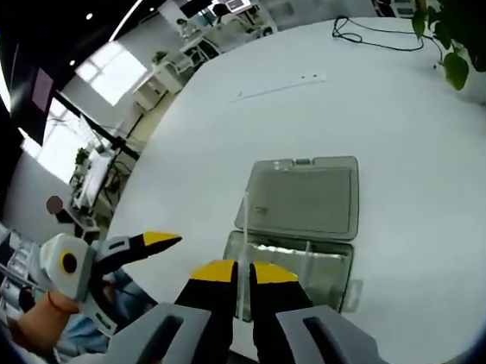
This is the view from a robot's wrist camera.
I'd like to know which is nearer the camera: the point at column 121, row 47 or the box at column 299, row 197.
The box at column 299, row 197.

I'd like to know which is nearer the camera: the point at column 326, row 111 or the point at column 157, row 88.
The point at column 326, row 111.

I'd like to know which is nearer the camera: the point at column 116, row 277 or the point at column 367, row 187.
The point at column 367, row 187.

Using depth, how far is the point at column 157, row 88 from the point at column 116, row 277?
453 centimeters.

Say the depth of the point at column 154, row 213.
44 centimeters.

How far away does the point at column 342, row 49 sit from the point where this was shot?
39 centimeters.

